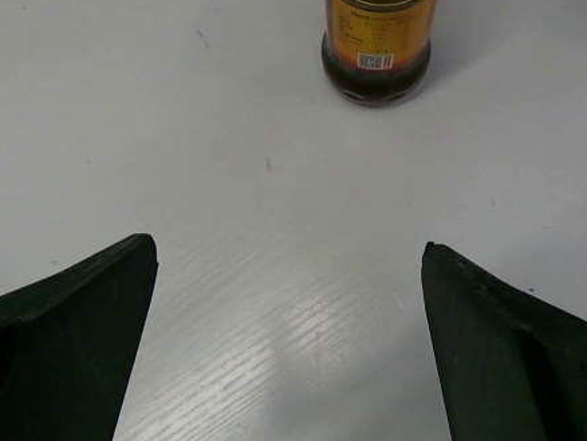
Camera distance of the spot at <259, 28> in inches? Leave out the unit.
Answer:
13.7
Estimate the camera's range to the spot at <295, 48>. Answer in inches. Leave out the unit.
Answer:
13.4
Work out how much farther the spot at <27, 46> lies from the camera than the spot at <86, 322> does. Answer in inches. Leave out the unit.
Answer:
10.0
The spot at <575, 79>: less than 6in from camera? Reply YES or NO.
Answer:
NO.
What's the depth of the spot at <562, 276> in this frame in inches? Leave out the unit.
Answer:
11.3
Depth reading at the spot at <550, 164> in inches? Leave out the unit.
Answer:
12.0
